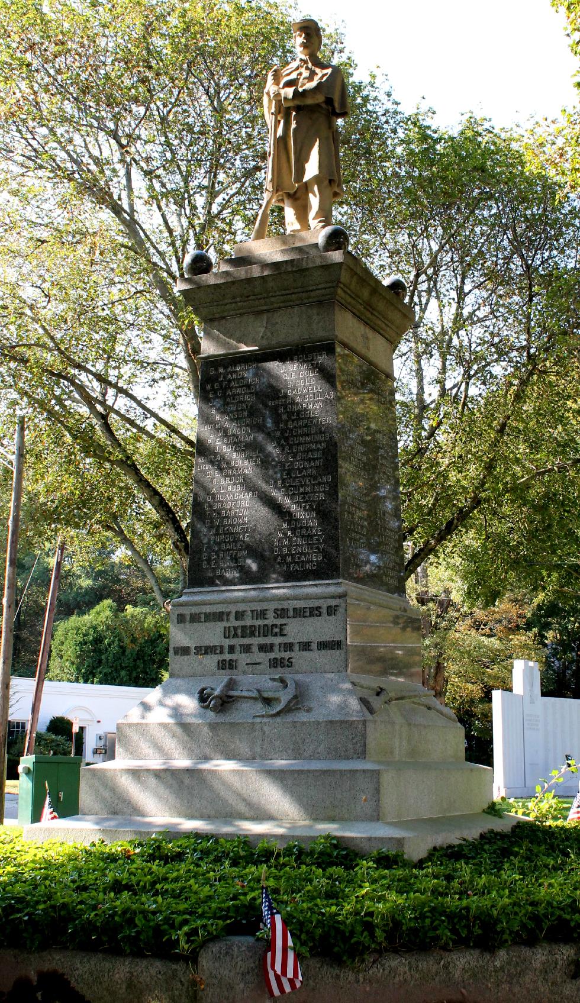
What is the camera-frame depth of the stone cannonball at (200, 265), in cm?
918.8
